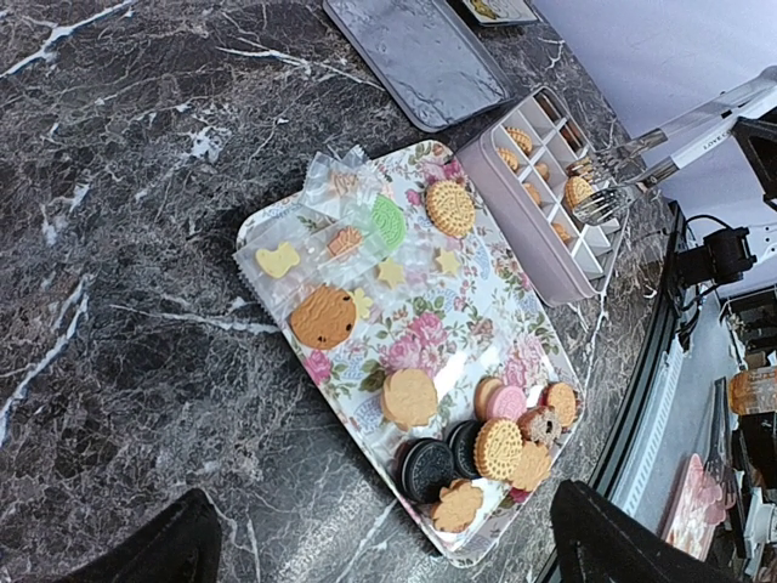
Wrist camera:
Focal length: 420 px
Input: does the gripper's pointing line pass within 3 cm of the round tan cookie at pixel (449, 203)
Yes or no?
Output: no
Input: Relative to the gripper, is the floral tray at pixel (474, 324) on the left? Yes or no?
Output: no
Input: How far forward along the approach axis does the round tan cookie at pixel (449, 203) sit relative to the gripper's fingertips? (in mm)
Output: about 272 mm
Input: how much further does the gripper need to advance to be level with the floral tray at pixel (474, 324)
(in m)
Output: about 0.229 m
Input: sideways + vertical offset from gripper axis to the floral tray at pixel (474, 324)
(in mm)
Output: right: 73 mm; down: 70 mm
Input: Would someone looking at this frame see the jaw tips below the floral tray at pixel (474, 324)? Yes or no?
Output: yes
